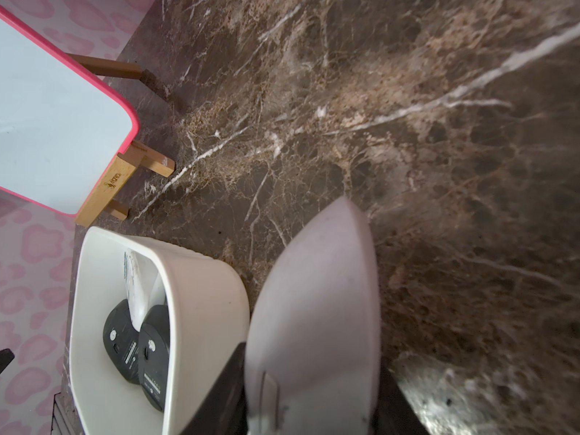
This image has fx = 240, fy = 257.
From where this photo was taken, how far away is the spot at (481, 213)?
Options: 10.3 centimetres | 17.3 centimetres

10.3 centimetres

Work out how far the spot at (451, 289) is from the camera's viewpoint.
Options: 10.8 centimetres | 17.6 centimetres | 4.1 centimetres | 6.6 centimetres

10.8 centimetres

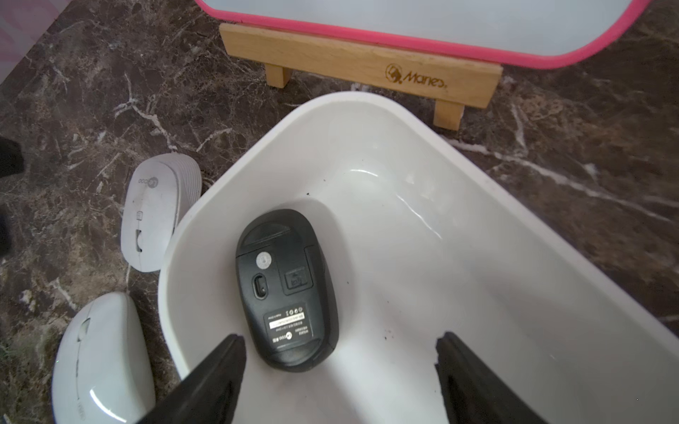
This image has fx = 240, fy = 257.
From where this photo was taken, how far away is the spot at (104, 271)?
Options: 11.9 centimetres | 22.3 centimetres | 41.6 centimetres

22.3 centimetres

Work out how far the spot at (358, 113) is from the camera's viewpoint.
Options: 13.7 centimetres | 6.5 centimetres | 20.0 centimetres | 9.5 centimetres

13.7 centimetres

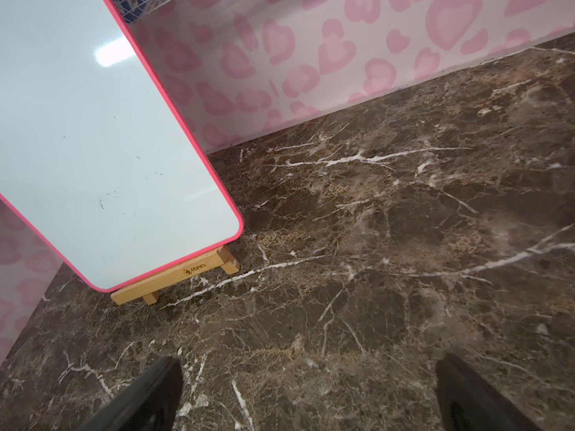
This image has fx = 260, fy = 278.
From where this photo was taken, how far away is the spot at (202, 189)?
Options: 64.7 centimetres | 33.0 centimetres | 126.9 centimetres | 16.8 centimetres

33.0 centimetres

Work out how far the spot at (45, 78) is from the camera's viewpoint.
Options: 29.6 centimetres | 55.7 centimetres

29.6 centimetres

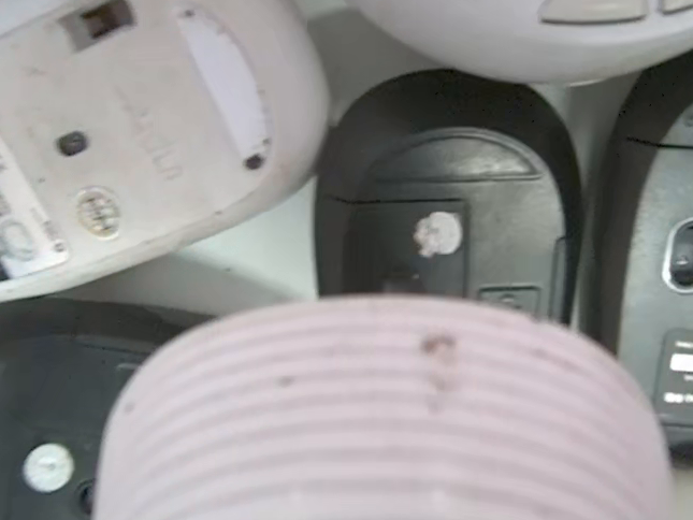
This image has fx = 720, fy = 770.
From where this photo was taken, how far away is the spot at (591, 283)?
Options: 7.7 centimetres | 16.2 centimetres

16.2 centimetres

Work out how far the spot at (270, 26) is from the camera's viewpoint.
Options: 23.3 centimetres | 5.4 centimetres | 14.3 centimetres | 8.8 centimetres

14.3 centimetres

